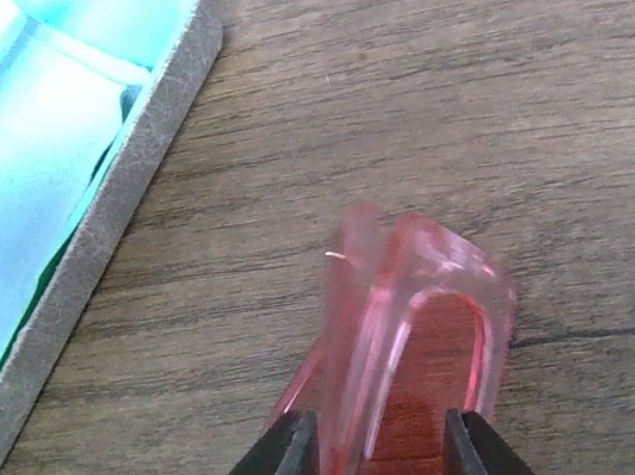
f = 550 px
distance, fingertips to the pale blue cloth located at (27, 107) ... 120 mm
L/R of the case located at (73, 45) w.r.t. gripper ... left
Image up/down needed from the gripper's centerline for the case located at (73, 45) ... up
